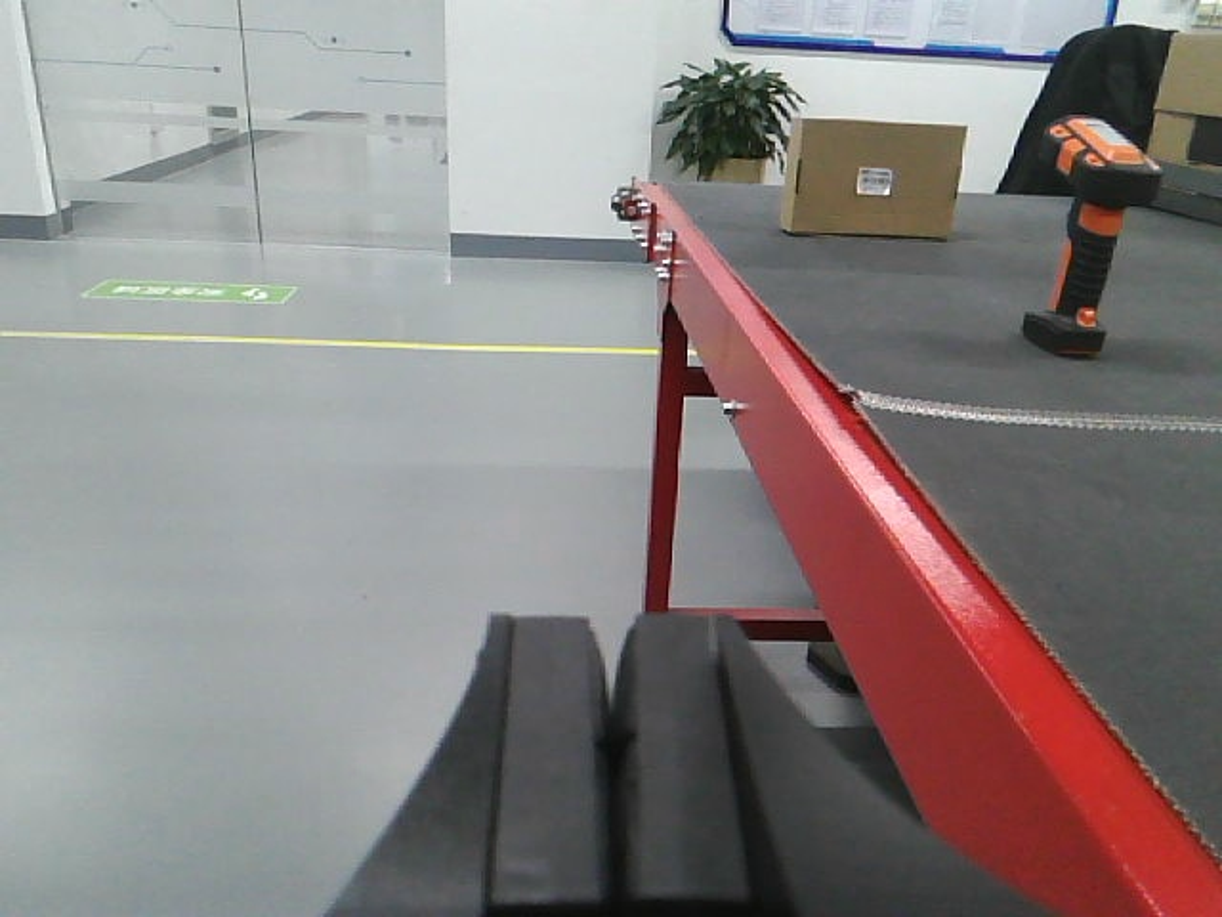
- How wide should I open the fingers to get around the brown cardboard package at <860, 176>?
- I'd say 5.1 inches.
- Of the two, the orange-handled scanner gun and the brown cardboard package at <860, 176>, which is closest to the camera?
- The orange-handled scanner gun, by the look of it.
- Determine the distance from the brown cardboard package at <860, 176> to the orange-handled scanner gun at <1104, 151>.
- Roughly 12.8 inches.
